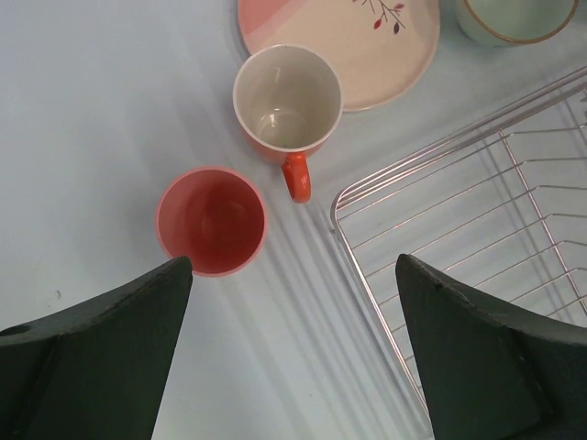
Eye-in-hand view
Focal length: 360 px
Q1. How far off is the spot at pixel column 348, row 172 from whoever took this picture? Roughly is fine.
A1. 368 mm

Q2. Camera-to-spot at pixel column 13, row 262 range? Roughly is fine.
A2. 336 mm

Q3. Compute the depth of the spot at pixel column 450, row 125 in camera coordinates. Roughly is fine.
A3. 380 mm

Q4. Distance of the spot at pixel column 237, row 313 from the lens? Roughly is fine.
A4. 351 mm

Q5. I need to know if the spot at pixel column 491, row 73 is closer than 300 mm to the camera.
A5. no

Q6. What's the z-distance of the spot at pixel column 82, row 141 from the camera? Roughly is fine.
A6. 345 mm

